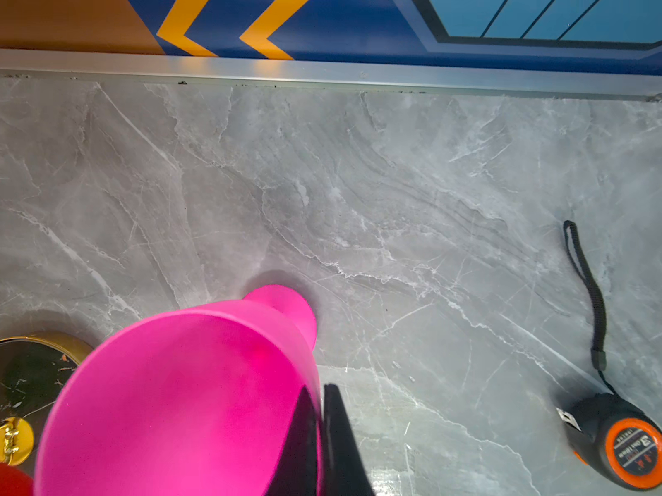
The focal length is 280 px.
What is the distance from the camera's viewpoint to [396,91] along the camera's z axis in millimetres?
275

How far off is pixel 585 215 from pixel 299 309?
0.923ft

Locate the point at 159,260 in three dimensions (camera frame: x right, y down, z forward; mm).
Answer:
(-161, 11, 255)

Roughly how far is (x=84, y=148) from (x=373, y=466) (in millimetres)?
387

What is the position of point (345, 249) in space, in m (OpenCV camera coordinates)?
(0.013, 0.001, 0.262)

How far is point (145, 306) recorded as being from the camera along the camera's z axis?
25.2 centimetres

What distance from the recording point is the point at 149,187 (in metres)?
0.260

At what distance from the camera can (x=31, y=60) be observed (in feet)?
0.892

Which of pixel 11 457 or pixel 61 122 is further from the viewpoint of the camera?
pixel 61 122

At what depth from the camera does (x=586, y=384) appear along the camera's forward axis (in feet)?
0.853

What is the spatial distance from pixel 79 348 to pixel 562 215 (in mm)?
454

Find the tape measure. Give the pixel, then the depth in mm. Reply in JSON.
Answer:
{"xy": [617, 442], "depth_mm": 223}

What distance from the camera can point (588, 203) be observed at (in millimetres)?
272

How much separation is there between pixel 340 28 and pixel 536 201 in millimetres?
241

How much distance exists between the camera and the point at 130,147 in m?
0.262

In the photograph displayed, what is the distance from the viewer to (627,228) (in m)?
0.272
